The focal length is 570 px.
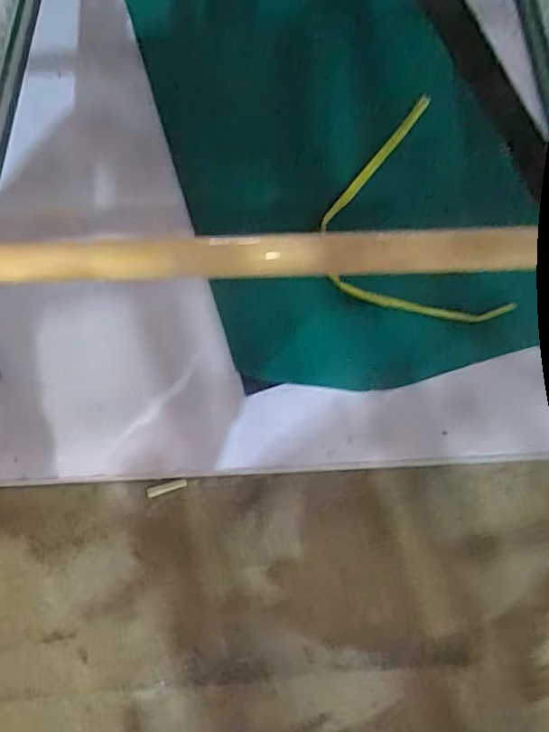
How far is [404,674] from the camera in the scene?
1.878 feet

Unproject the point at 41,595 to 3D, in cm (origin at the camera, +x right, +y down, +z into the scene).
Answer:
(-24.3, 24.1, 60.1)

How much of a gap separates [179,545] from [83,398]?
192mm

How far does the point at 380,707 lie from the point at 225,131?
0.963m

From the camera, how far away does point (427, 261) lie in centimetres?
39.4

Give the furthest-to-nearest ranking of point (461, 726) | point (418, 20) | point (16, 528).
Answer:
point (418, 20) → point (16, 528) → point (461, 726)

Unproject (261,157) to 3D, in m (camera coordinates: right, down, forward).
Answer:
(-0.025, -0.401, 1.105)

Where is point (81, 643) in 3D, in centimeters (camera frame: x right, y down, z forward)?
(-19.7, 28.3, 58.6)

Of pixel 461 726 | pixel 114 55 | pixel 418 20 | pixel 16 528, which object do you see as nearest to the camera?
pixel 461 726

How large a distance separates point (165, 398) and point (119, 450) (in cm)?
7.3

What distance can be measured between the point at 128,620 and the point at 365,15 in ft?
3.095

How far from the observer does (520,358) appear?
631 millimetres

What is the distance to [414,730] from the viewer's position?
558 millimetres

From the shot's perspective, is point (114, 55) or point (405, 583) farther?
point (114, 55)

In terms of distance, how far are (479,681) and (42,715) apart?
433mm

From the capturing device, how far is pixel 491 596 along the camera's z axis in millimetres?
591

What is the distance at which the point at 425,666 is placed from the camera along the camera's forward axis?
1.878 feet

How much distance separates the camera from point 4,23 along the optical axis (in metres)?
0.481

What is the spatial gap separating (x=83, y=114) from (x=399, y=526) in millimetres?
678

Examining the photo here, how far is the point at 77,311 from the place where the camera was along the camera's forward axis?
681mm

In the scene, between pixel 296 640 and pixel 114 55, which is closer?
pixel 296 640

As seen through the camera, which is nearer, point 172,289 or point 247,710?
point 247,710

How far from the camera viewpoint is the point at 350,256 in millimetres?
390
